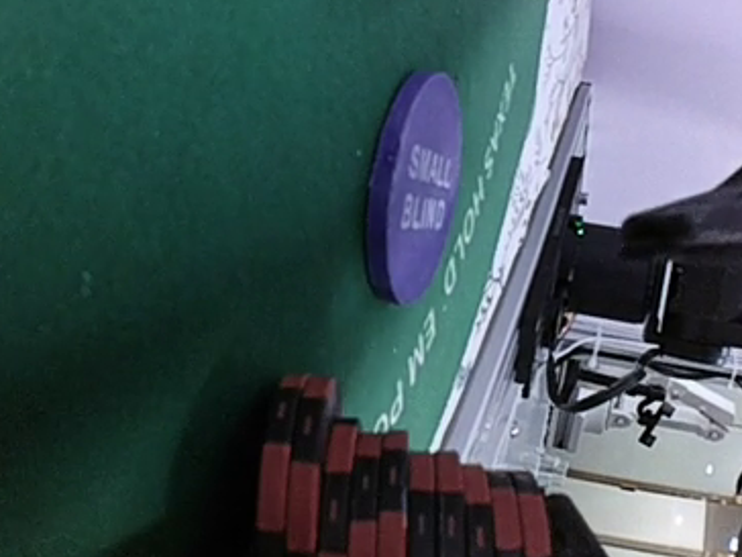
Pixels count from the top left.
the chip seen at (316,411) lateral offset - left: 1.1 cm
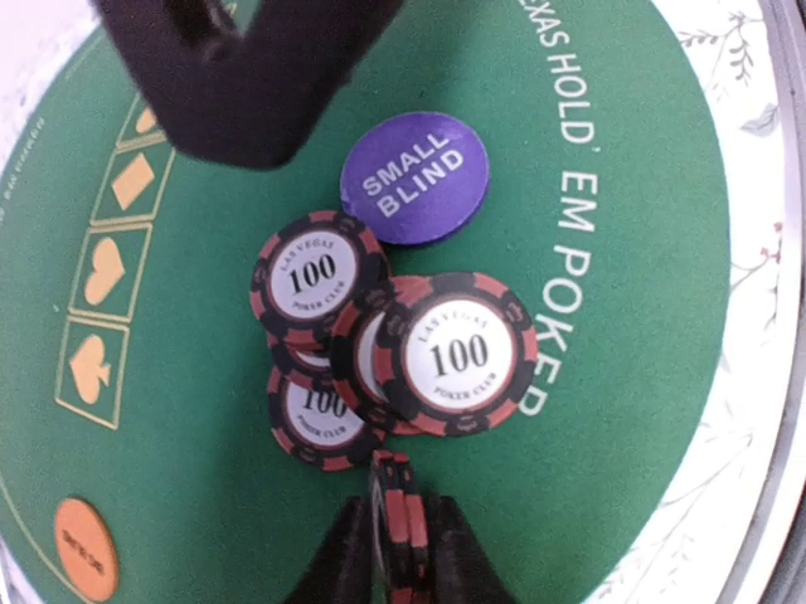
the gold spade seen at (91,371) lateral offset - left: 13.7 cm
